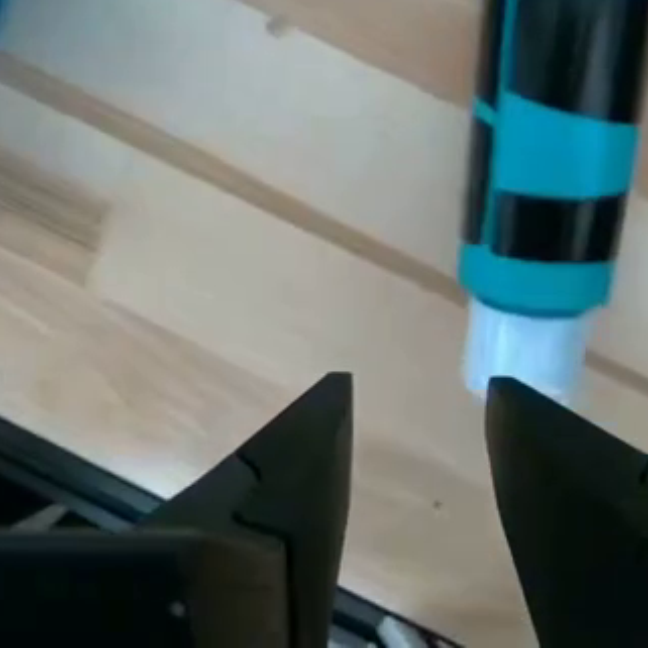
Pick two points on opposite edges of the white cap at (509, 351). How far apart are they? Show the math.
True size ≈ 2.6 cm
Edge pixels: (464, 346), (582, 361)
Size in the image = √((582 − 464)² + (361 − 346)²) = 119 px
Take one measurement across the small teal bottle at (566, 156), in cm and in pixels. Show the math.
True size ≈ 3.0 cm
Edge pixels: (471, 145), (632, 164)
Size in the image = √((632 − 471)² + (164 − 145)²) = 162 px
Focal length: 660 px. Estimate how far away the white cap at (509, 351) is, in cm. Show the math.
Distance from the camera = focal length × true size / size in the image = 660 × 2.6 / 119 = 14.4 cm
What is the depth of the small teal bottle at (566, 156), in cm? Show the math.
Distance from the camera = focal length × true size / size in the image = 660 × 3.0 / 162 = 12.2 cm
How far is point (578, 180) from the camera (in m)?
0.122
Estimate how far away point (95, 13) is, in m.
0.161
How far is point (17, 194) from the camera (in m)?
0.180
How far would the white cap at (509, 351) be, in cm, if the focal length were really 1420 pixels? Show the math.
Distance from the camera = focal length × true size / size in the image = 1420 × 2.6 / 119 = 31.0 cm
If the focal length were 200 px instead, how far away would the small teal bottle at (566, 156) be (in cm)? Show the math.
Distance from the camera = focal length × true size / size in the image = 200 × 3.0 / 162 = 3.7 cm
